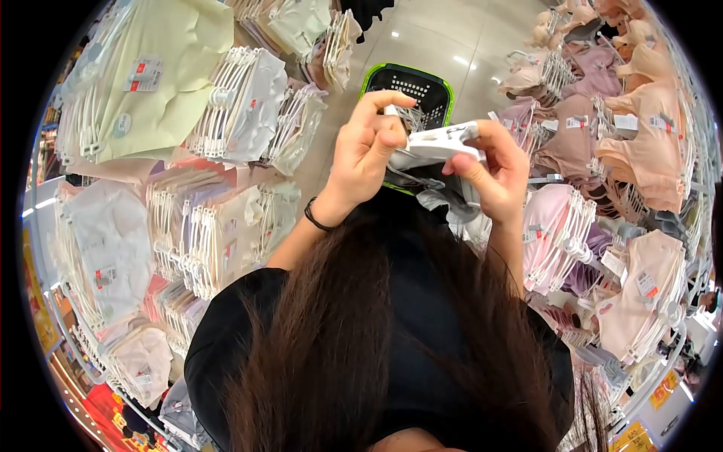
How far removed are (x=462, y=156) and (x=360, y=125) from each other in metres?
0.086

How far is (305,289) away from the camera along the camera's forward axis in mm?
157

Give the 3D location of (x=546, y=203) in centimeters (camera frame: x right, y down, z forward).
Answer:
(46.0, -8.4, 50.7)

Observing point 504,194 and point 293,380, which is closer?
point 293,380

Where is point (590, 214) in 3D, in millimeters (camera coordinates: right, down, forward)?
(585, -55, 432)

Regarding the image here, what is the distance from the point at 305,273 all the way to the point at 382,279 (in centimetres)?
6.1

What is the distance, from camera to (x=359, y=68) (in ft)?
3.879

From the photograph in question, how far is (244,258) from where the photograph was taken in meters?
0.659

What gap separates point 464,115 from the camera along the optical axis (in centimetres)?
111.2

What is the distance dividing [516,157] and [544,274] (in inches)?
19.14

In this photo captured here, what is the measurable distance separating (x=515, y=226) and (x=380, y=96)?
0.612 feet

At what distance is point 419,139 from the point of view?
0.595ft

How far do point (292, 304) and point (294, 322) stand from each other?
0.014 m

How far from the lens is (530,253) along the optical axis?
0.528 meters

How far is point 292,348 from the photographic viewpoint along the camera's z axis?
4.83 inches

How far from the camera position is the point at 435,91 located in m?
0.848

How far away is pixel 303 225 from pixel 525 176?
242mm

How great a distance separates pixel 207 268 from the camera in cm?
46.7

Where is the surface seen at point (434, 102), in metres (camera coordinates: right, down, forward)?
(0.256, -0.604, 0.912)
